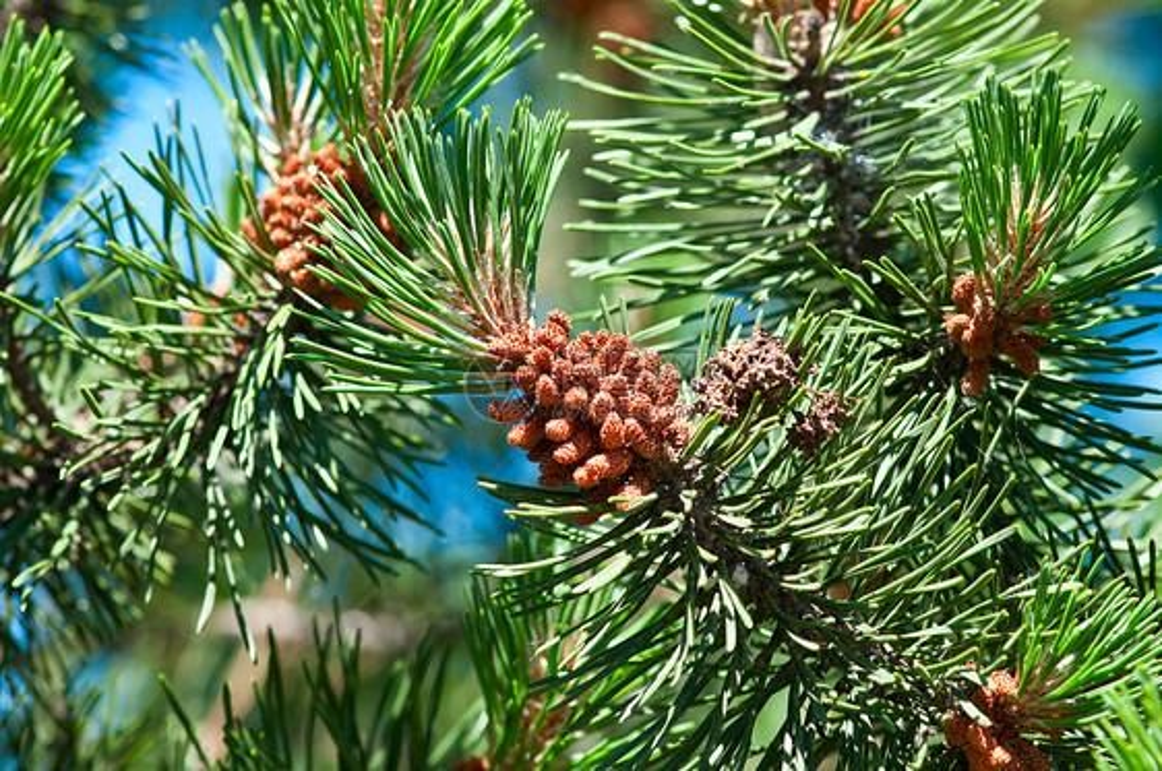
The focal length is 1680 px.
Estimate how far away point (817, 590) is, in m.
0.297
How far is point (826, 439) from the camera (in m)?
0.304
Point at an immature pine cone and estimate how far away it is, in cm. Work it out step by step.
Location: (590, 410)
Edge pixels: (493, 337), (662, 468)
Apparent span = sqrt((662 - 493)^2 + (468 - 337)^2) = 214 px
Actual span: about 3.8 cm
Depth = focal length * actual span / apparent span = 1680 * 3.8 / 214 = 29.8 cm
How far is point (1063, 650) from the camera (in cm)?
28.8
